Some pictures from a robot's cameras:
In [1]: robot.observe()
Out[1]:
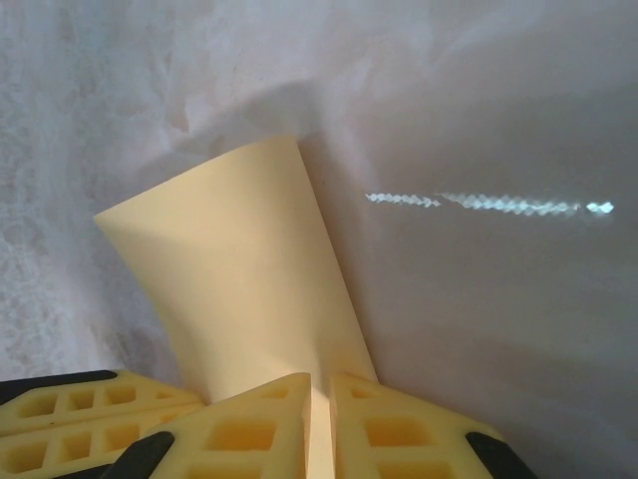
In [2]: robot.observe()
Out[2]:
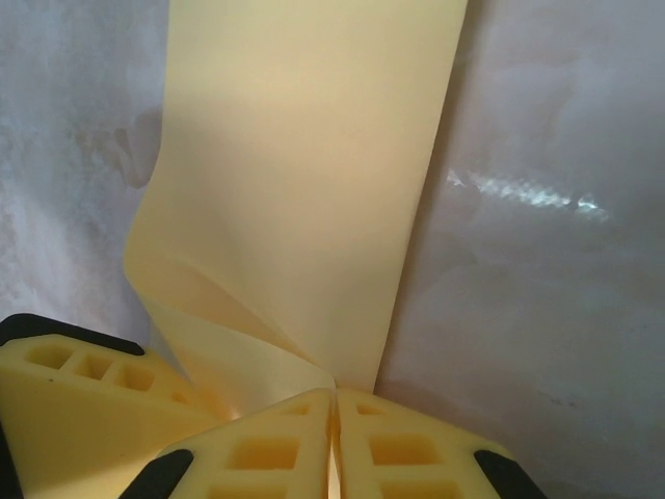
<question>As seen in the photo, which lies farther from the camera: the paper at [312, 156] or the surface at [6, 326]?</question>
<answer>surface at [6, 326]</answer>
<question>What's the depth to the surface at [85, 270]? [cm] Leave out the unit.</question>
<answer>18.3</answer>
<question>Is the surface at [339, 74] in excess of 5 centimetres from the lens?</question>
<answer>Yes.</answer>
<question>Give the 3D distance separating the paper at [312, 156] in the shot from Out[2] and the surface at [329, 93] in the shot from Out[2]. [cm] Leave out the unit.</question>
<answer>1.4</answer>
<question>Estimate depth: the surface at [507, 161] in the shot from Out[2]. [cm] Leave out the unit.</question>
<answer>6.8</answer>
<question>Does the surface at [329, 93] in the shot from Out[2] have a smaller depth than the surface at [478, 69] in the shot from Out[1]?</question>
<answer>No.</answer>
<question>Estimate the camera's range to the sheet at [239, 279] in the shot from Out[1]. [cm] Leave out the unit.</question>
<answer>10.3</answer>
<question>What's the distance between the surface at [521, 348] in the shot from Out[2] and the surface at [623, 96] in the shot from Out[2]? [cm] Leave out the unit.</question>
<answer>4.2</answer>
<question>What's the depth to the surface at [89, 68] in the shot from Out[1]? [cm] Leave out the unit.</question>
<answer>15.5</answer>
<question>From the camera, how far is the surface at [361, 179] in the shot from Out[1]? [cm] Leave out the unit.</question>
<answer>8.0</answer>
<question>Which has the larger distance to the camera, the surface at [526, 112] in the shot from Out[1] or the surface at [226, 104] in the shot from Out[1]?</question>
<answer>surface at [226, 104] in the shot from Out[1]</answer>
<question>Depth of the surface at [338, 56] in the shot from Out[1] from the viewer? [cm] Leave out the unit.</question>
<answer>7.9</answer>
